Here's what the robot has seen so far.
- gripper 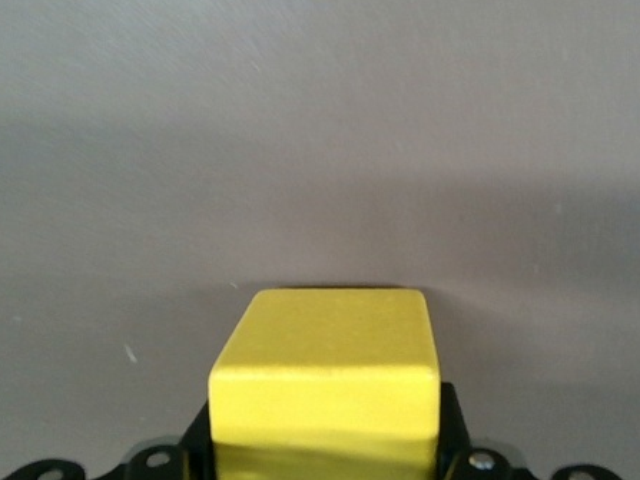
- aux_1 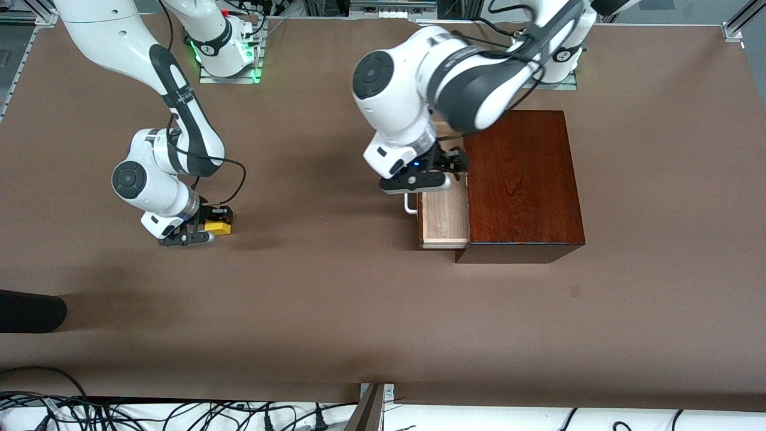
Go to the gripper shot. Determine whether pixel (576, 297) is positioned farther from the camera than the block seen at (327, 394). Yes.
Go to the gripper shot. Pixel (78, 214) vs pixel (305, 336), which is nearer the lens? pixel (305, 336)
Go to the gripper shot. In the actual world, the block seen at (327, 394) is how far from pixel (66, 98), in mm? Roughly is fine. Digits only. 121
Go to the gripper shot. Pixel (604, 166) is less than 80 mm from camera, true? No.
